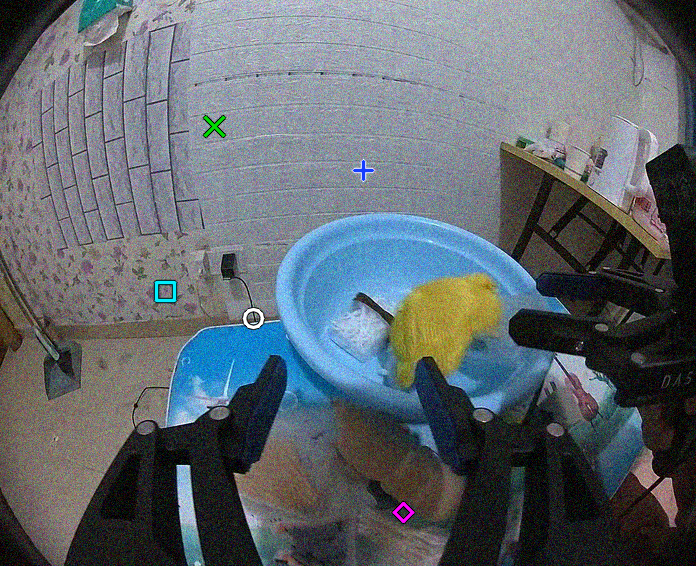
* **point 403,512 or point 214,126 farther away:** point 214,126
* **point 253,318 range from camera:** 0.922 m
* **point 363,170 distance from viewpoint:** 0.664 m
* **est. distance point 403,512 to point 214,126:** 0.755 m
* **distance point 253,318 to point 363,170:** 0.624 m
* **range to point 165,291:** 0.764 m
